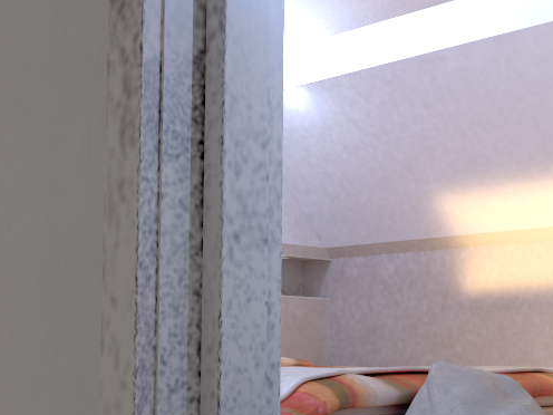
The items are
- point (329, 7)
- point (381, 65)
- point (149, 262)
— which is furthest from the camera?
point (381, 65)

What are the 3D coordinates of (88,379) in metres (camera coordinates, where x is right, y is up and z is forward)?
(-0.27, -0.25, 1.47)

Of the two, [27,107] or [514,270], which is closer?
[27,107]

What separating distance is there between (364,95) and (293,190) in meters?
1.16

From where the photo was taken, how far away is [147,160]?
1130 mm

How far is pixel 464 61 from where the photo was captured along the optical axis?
534 cm

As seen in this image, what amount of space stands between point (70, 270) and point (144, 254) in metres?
0.46

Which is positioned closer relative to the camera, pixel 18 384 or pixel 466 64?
pixel 18 384

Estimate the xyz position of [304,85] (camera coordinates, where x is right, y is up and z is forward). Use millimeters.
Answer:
(180, 746, 6163)

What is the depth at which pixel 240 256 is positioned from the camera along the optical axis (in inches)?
45.5

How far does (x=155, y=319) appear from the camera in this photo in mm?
1114

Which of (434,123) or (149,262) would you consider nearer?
(149,262)

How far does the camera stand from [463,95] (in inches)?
216

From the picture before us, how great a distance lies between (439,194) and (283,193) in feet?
4.07

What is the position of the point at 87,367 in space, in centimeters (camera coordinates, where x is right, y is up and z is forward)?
(-28, -24, 148)

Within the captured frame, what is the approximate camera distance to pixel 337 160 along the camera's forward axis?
6419 millimetres

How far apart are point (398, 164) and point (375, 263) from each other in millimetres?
943

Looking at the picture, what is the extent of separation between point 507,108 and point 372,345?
6.91ft

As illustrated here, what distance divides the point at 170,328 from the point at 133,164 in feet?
0.61

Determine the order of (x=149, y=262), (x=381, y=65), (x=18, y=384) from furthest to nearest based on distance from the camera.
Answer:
1. (x=381, y=65)
2. (x=18, y=384)
3. (x=149, y=262)

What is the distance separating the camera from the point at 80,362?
4.90ft

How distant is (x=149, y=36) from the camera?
3.77 feet

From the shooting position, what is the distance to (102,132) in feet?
4.96
